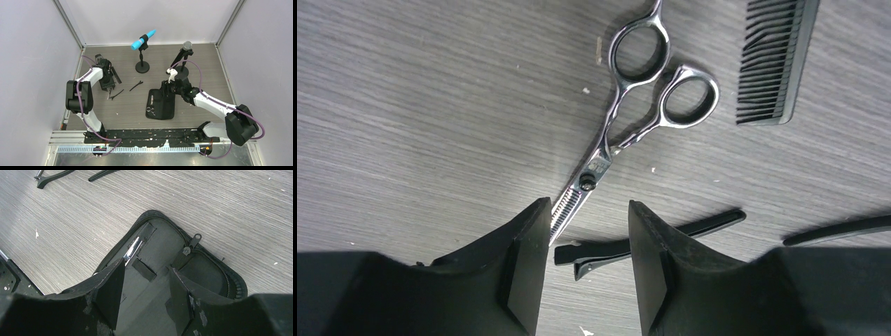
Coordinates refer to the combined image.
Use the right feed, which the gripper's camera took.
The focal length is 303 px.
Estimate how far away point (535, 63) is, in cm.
12.6
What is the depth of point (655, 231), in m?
0.099
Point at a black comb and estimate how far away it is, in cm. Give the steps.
Position in the image: (773, 63)
Opposite edges: (741, 58), (804, 65)
Span in the image = √((804 − 741)² + (65 − 58)²) = 63 px
Real span ≈ 2.6 cm
Distance from the camera = focal length × real span ÷ span in the image = 303 × 2.6 ÷ 63 = 12.5 cm
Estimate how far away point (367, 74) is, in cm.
12.8
